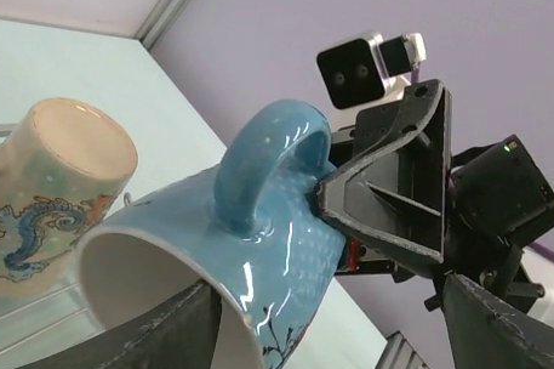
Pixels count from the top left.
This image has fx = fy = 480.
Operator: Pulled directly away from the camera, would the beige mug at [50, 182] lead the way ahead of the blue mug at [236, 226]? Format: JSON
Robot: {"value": "yes"}
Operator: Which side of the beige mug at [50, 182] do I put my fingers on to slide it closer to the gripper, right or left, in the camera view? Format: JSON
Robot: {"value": "left"}
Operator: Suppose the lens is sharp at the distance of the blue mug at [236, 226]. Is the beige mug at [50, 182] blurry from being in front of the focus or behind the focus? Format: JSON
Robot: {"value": "behind the focus"}
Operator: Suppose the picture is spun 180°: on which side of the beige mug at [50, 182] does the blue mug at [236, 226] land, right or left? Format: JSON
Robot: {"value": "left"}
